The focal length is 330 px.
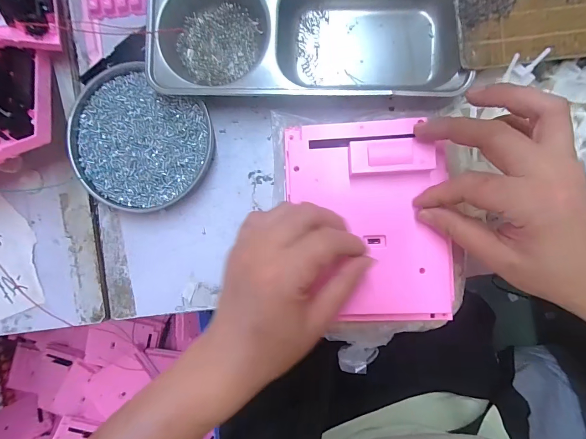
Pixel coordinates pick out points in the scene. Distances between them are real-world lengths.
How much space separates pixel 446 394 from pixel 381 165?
266 mm

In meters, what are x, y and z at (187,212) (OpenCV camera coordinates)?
(-0.107, -0.007, 0.335)

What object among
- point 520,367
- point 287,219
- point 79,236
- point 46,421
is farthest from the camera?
point 46,421

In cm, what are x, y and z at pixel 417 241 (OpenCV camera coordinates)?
(9.5, 1.7, 25.1)

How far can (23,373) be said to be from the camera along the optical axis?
882mm

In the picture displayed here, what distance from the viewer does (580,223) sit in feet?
0.59

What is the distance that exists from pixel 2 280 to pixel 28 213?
73mm

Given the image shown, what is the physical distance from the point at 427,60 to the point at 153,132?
10.64 inches

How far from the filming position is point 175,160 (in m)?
0.32

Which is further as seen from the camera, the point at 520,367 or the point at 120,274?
the point at 520,367

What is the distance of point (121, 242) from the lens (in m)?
0.34

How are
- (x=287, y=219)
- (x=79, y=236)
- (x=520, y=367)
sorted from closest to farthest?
1. (x=287, y=219)
2. (x=79, y=236)
3. (x=520, y=367)

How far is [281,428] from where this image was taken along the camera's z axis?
35.0cm

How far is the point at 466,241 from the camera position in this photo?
8.72 inches

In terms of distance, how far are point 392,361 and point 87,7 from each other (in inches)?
20.07

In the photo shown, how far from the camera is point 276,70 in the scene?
295 mm

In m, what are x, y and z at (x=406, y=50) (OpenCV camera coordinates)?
(0.108, -0.161, 0.316)

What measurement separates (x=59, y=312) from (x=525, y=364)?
2.760ft

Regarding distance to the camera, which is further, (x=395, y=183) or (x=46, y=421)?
(x=46, y=421)

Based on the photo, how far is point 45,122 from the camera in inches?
11.29

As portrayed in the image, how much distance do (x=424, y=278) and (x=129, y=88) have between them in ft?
1.04

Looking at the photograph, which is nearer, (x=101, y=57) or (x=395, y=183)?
(x=395, y=183)

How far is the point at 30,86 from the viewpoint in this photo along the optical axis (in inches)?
11.40
